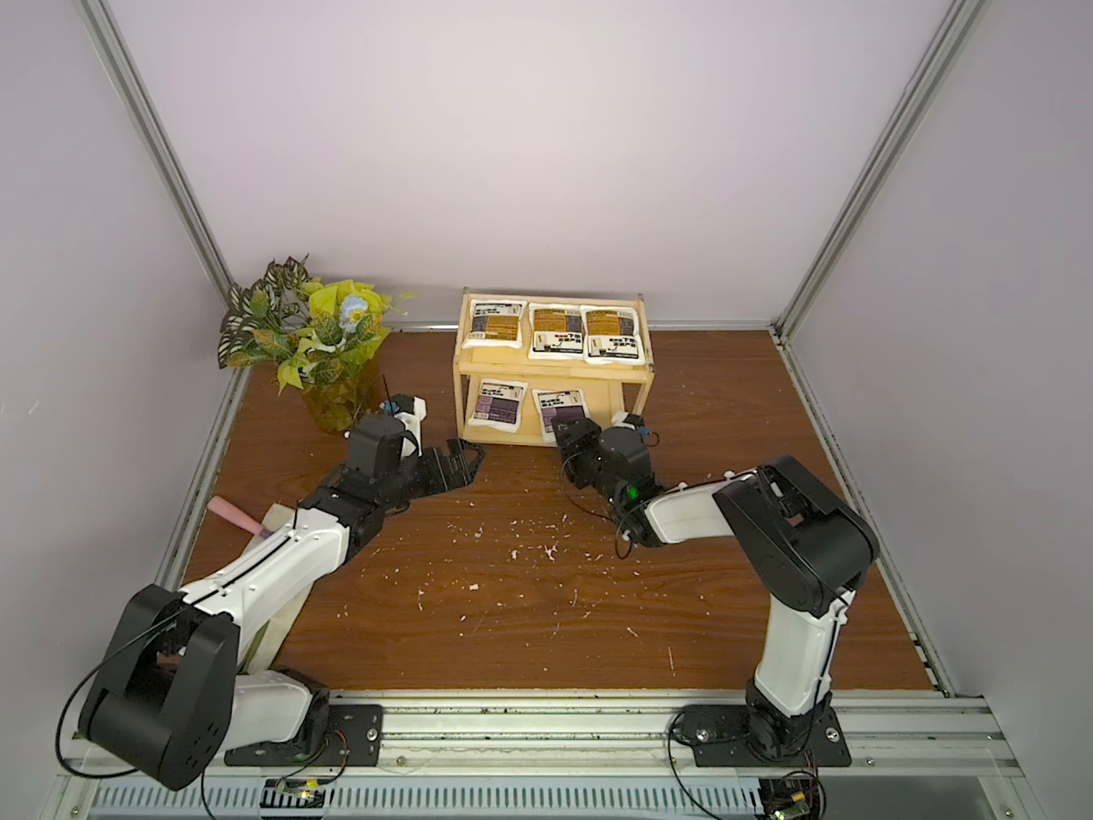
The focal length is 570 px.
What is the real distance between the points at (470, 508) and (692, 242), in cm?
66.5
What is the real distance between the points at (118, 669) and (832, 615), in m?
0.628
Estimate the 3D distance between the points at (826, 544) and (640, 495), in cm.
28.9
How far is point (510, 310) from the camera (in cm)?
94.7
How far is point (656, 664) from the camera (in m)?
0.816
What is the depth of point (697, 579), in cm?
88.8
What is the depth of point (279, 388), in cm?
90.9
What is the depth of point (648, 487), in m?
0.794
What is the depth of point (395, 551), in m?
0.924
